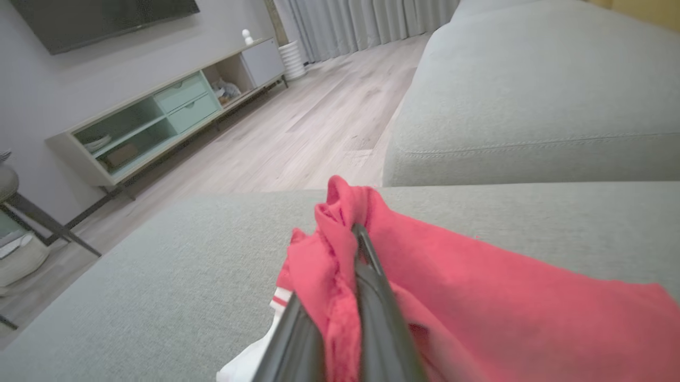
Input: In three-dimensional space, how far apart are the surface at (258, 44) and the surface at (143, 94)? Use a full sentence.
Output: The estimated distance from the surface at (143, 94) to the surface at (258, 44) is 1.20 m.
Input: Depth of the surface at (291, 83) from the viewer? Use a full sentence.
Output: From the viewpoint of this photo, the surface at (291, 83) is 2.89 m away.
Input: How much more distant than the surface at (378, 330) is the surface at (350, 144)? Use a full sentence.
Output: Seen from the camera, the surface at (350, 144) lies further off than the surface at (378, 330) by about 1.24 m.
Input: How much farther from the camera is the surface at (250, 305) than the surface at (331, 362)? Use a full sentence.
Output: Along the depth axis, the surface at (250, 305) lies beyond the surface at (331, 362) by 0.16 m.
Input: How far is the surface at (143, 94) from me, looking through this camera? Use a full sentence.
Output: Looking through the camera, the surface at (143, 94) is about 1.61 m away.
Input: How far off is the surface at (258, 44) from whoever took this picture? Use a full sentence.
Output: Seen from the camera, the surface at (258, 44) lies at a depth of 2.37 m.
